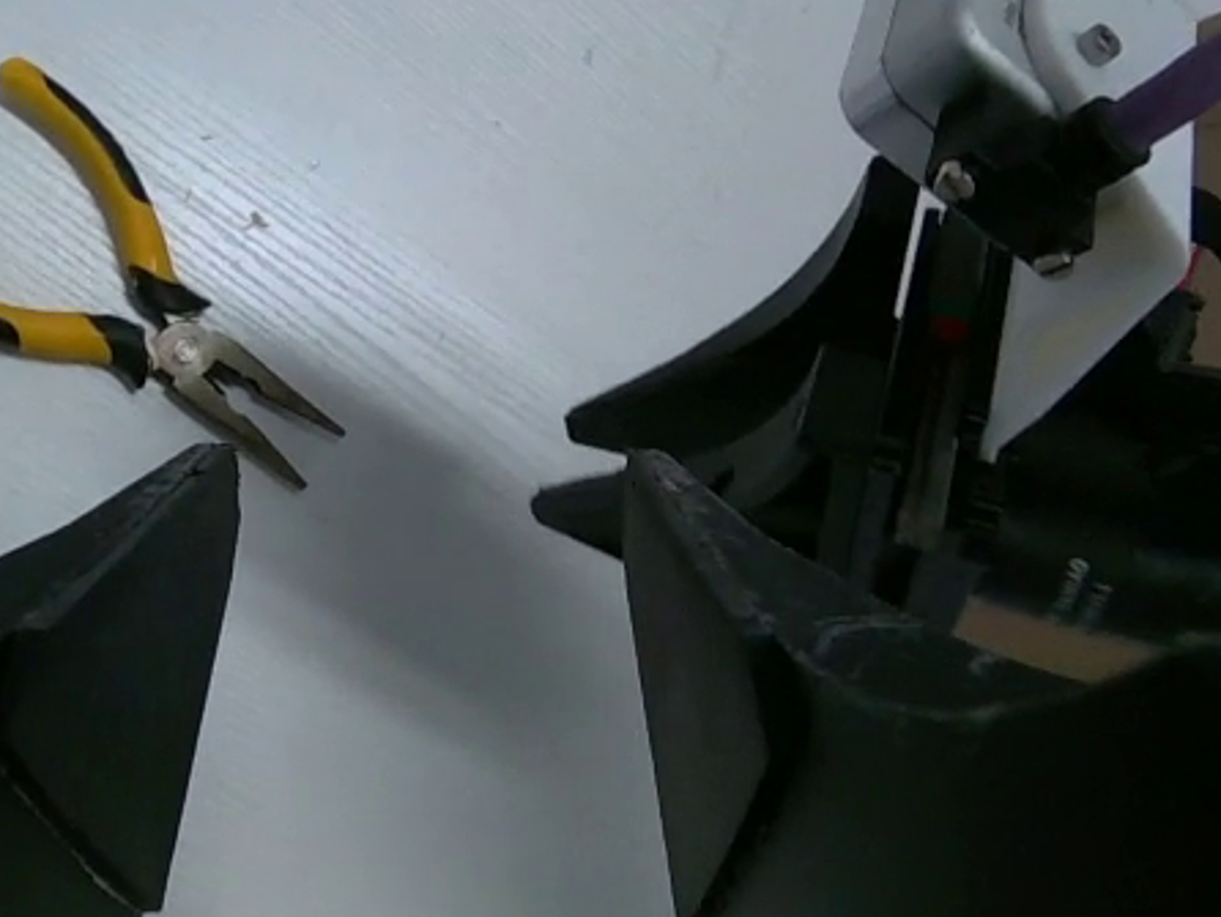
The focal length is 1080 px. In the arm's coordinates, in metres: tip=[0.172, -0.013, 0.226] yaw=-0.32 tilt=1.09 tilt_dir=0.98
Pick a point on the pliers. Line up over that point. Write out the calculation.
Pliers: at (190, 354)
Where the gripper would land: (139, 484)
Offset right in the image ~ 0.013 m
Offset up in the image ~ 0.041 m
Image right, in the arm's axes = (cos(yaw), sin(yaw)) = (cos(-0.32), sin(-0.32)) = (0.949, -0.315)
Image up, in the arm's axes = (-sin(yaw), cos(yaw)) = (0.315, 0.949)
Move = offset right * image right + offset up * image up = 0.013 * (0.949, -0.315) + 0.041 * (0.315, 0.949) = (0.025, 0.035) m
Target = tip + move = (0.172, -0.013) + (0.025, 0.035) = (0.197, 0.022) m
Length of the move = sqrt(0.025**2 + 0.035**2) = 0.043 m
Lined up already (within 0.02 m)? 0.043 >= 0.02, so no
